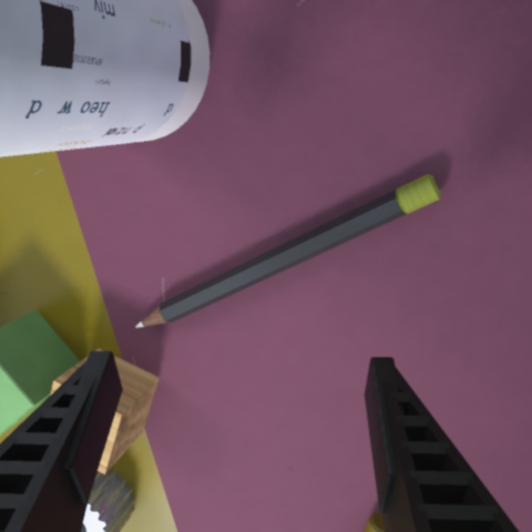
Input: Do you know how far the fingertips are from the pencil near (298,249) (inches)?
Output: 2.2 in
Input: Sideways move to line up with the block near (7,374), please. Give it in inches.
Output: left 3.6 in
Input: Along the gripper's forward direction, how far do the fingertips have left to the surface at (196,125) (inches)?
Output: 3.3 in
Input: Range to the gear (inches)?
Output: 8.9 in
